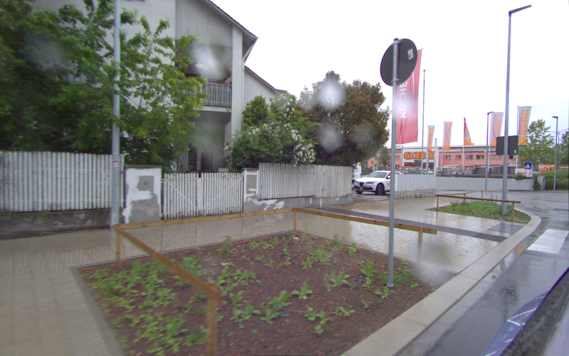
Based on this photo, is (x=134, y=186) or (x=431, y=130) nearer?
(x=134, y=186)

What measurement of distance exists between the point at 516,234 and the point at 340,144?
7216 millimetres

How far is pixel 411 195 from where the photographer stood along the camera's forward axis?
1726 cm

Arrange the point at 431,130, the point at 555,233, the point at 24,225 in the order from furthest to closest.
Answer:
the point at 431,130, the point at 555,233, the point at 24,225

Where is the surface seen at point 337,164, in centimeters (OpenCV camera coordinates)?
(243, -40, 1257)

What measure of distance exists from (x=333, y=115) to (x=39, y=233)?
35.8 ft

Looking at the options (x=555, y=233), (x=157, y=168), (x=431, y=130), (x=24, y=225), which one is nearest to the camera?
(x=24, y=225)

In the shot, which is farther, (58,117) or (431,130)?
(431,130)

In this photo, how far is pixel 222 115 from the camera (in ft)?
44.5

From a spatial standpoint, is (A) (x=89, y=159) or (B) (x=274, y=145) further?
(B) (x=274, y=145)

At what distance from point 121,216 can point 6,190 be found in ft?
7.01

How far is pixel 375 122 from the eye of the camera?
38.0 ft

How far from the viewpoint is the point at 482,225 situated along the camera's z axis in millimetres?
8802

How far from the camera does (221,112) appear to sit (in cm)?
1280

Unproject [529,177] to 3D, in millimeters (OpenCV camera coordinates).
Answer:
(29639, 345, 35010)

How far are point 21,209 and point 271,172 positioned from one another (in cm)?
649

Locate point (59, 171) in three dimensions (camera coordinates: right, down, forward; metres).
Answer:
(-4.68, -0.07, 6.24)

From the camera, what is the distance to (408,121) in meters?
16.7

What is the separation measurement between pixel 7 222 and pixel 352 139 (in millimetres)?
10596

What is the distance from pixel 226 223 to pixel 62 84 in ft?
16.4

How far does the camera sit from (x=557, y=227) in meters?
9.00

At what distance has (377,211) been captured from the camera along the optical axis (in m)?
10.5

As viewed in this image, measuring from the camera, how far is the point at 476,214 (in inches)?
435
